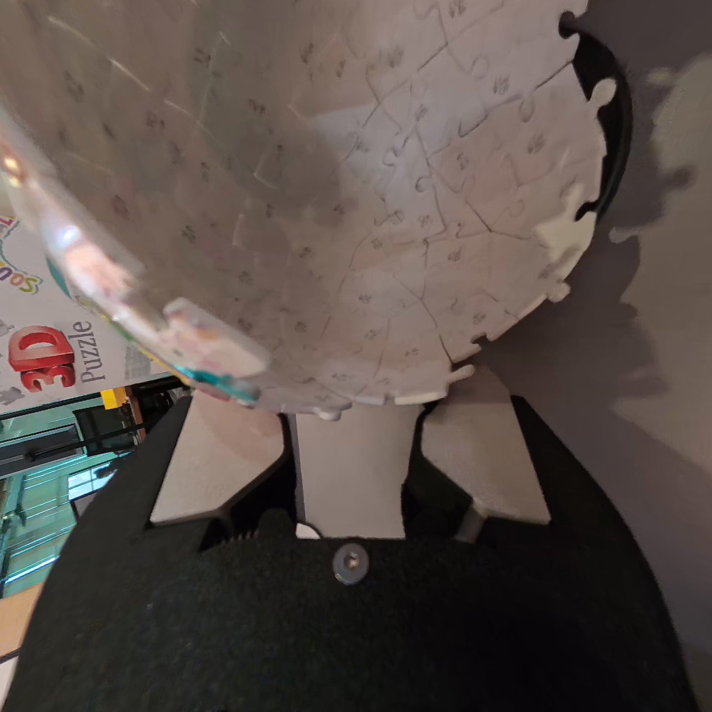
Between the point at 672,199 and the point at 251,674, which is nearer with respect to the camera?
the point at 251,674

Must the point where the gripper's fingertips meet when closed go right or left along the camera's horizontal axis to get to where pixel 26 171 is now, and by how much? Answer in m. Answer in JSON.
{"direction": "left", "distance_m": 0.044}

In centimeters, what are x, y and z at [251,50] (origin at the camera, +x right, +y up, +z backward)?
(-3.3, 9.8, -9.5)

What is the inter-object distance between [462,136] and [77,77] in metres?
0.11

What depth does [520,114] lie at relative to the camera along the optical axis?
0.309 feet

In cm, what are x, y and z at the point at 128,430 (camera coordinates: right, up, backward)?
(-107.3, -35.1, -140.8)

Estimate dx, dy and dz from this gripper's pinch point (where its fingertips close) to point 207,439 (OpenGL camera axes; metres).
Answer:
(-0.036, -0.031, 0.068)

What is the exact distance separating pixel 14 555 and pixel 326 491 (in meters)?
6.62

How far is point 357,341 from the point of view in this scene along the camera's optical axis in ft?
0.38

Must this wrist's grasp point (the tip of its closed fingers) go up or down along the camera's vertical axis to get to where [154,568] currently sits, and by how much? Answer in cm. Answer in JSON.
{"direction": "down", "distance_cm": 4.6}

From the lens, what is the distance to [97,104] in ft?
0.22

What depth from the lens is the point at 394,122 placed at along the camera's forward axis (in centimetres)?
11.2

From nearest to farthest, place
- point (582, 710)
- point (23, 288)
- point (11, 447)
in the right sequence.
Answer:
point (582, 710) < point (23, 288) < point (11, 447)

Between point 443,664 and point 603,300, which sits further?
point 603,300

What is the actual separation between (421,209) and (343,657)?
0.13 m

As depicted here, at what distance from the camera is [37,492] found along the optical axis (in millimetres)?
4663

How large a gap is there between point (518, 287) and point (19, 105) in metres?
0.12

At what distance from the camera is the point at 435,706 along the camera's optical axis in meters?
0.04

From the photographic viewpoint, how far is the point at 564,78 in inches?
3.33

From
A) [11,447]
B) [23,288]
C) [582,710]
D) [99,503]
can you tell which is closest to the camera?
[582,710]

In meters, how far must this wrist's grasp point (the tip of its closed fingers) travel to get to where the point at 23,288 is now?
0.26

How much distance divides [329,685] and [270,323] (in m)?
0.10

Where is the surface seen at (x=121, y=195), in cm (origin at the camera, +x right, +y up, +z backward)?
(-5.7, 3.9, -7.2)

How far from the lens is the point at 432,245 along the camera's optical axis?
0.12 metres

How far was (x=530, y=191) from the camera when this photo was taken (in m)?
0.10

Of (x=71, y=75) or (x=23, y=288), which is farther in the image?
(x=23, y=288)

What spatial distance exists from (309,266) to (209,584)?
0.365 ft
